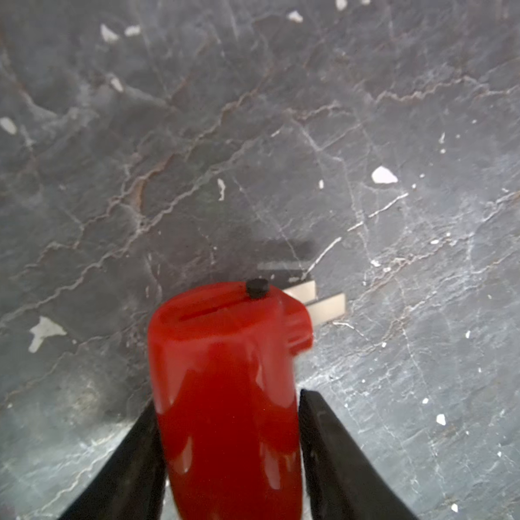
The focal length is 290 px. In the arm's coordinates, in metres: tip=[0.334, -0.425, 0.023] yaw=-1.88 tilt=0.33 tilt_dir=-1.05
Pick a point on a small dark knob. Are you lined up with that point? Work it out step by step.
Small dark knob: at (252, 284)
Going straight down, the gripper lands at: (237, 412)
Offset right in the picture ≈ 0.004 m
Offset up in the picture ≈ 0.043 m
Picture right, in the arm's axes = (cos(yaw), sin(yaw)) = (cos(-1.88), sin(-1.88)) = (-0.304, -0.953)
Picture up, in the arm's axes = (-sin(yaw), cos(yaw)) = (0.953, -0.304)
Move = offset right · picture right + offset up · picture up = 0.004 · (-0.304, -0.953) + 0.043 · (0.953, -0.304) = (0.040, -0.017) m
New position = tip + move = (0.334, -0.425) + (0.040, -0.017) = (0.374, -0.442) m
Length of the move = √(0.040² + (-0.017)²) = 0.043 m
Lined up (within 0.02 m)? 0.043 ≥ 0.02, so no
